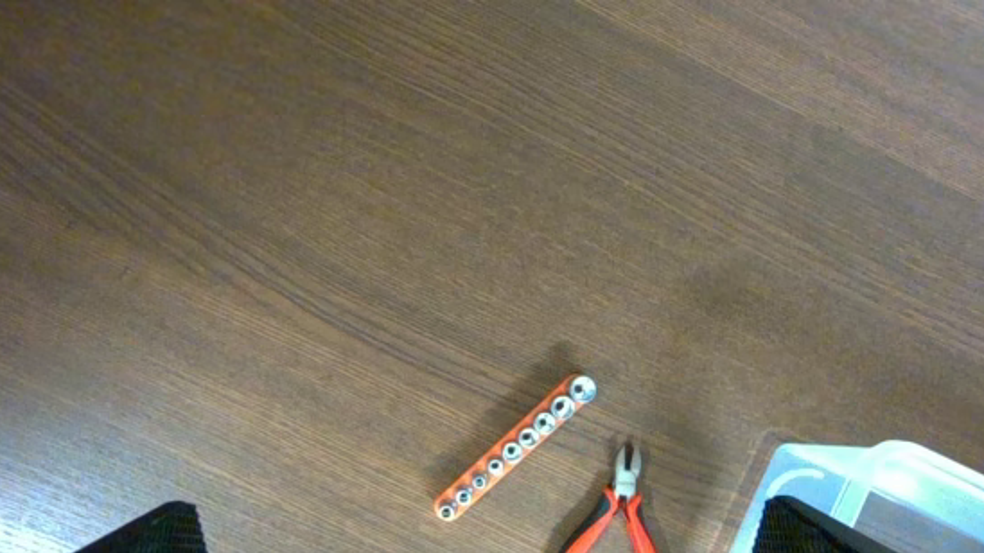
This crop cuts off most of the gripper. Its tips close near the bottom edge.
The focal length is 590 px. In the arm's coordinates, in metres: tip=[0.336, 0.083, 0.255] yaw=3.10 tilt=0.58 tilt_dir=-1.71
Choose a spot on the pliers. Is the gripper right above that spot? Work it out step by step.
Pliers: pixel (620, 496)
Going straight down, the gripper lands at: (452, 429)
Gap right in the image ≈ 0.103 m
Gap up in the image ≈ -0.039 m
Image right, in the arm's axes = (cos(yaw), sin(yaw)) = (cos(3.10), sin(3.10)) = (-0.999, 0.042)
Image up, in the arm's axes = (-sin(yaw), cos(yaw)) = (-0.042, -0.999)
Move = gap right · image right + gap up · image up = 0.103 · (-0.999, 0.042) + (-0.039) · (-0.042, -0.999) = (-0.101, 0.043) m
New position = tip + move = (0.336, 0.083) + (-0.101, 0.043) = (0.235, 0.126) m
Distance to move = √((-0.101)² + 0.043²) = 0.110 m
Lined up (within 0.02 m)? 0.110 ≥ 0.02, so no
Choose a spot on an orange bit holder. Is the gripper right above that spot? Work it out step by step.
Orange bit holder: pixel (449, 505)
Going straight down, the gripper lands at: (452, 429)
Gap right in the image ≈ 0.000 m
Gap up in the image ≈ -0.045 m
Image right, in the arm's axes = (cos(yaw), sin(yaw)) = (cos(3.10), sin(3.10)) = (-0.999, 0.042)
Image up, in the arm's axes = (-sin(yaw), cos(yaw)) = (-0.042, -0.999)
Move = gap right · image right + gap up · image up = 0.000 · (-0.999, 0.042) + (-0.045) · (-0.042, -0.999) = (0.002, 0.045) m
New position = tip + move = (0.336, 0.083) + (0.002, 0.045) = (0.338, 0.128) m
Distance to move = √(0.002² + 0.045²) = 0.045 m
Lined up (within 0.02 m)? 0.045 ≥ 0.02, so no
